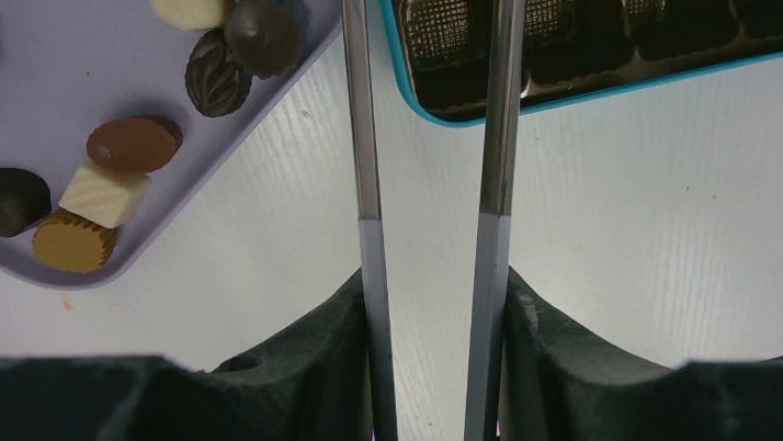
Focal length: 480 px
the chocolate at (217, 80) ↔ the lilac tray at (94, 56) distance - 5.3 cm.
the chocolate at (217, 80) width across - 2.4 cm.
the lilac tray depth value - 19.3 cm.
